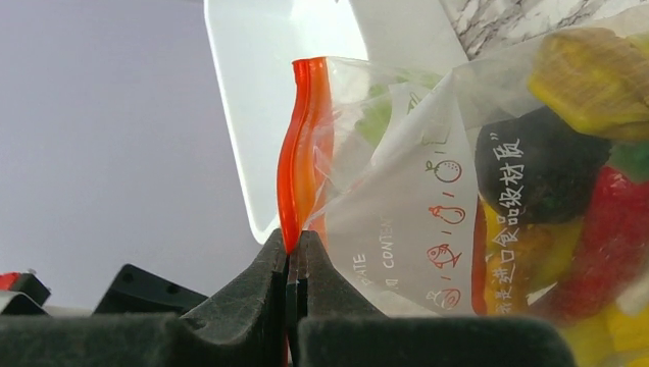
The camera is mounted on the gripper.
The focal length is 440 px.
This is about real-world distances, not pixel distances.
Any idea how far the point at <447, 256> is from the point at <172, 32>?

The straight-line distance between the point at <447, 256> and the point at <172, 32> is 92.2 centimeters.

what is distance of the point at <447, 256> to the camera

The camera sees the point at <447, 256> at a depth of 17.4 centimeters.

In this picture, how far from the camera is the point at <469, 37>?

The estimated depth of the point at <469, 37> from the camera is 40.5 centimeters.

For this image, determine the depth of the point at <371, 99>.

The point at <371, 99> is at a depth of 17.2 centimeters.

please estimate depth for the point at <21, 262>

The distance between the lens and the point at <21, 262> is 72.9 centimeters.

